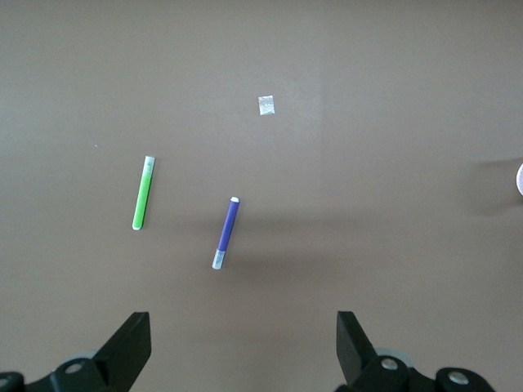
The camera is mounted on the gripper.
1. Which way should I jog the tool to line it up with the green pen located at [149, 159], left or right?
Left.
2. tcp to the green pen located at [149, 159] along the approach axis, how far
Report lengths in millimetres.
388 mm.
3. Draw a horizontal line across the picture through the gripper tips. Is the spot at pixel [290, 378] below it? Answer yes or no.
Yes.
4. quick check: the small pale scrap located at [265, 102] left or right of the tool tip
Right.
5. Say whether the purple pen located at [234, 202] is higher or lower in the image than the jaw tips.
Higher.
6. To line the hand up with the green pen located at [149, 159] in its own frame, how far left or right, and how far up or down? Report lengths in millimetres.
Left 186 mm; up 97 mm.
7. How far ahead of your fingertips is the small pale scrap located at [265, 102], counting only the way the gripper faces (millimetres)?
379 mm.
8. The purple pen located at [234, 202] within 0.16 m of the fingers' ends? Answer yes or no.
No.
